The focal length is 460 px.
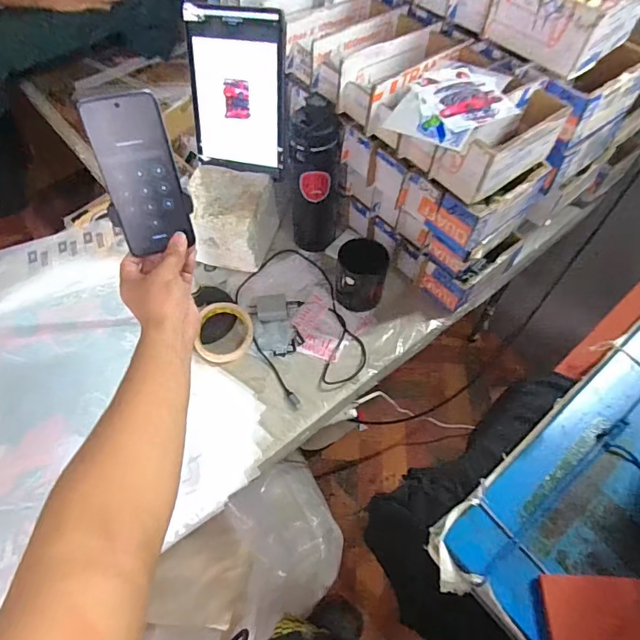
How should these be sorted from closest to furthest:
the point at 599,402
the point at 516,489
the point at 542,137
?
1. the point at 516,489
2. the point at 599,402
3. the point at 542,137

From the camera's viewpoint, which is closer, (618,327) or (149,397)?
(149,397)

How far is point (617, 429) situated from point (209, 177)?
70.0cm

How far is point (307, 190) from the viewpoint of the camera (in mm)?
726

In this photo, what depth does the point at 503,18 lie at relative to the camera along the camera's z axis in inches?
23.40

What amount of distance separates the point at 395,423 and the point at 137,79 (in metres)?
1.26

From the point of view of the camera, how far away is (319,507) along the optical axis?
106.0 cm

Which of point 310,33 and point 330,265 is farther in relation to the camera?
point 330,265

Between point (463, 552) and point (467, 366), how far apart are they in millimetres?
1190

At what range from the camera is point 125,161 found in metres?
0.48

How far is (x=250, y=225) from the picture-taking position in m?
0.74

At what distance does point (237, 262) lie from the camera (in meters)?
0.80

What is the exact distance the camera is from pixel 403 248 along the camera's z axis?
787 millimetres

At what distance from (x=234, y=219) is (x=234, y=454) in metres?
0.36

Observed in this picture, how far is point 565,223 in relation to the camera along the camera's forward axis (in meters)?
0.90

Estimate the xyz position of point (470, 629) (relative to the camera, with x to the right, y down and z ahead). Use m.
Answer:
(0.232, 0.479, 0.709)

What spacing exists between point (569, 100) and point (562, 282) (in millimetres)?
578

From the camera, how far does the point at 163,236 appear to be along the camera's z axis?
0.53 metres

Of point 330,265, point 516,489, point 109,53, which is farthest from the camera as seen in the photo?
point 109,53

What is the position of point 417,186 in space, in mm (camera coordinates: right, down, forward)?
(134, -184, 632)

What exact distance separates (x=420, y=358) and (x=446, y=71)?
1.07 meters

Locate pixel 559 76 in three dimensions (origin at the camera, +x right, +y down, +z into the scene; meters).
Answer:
(0.309, -0.315, 0.592)
